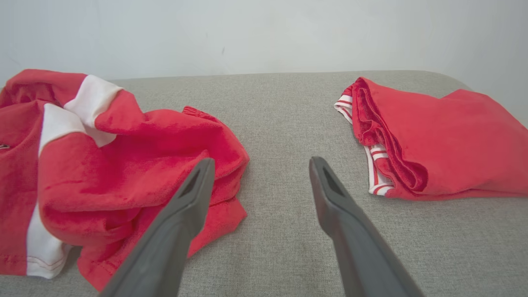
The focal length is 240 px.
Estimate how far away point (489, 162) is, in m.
0.201
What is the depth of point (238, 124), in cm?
29.8
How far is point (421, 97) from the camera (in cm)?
28.1
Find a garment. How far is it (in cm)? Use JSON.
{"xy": [80, 162], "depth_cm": 14.6}
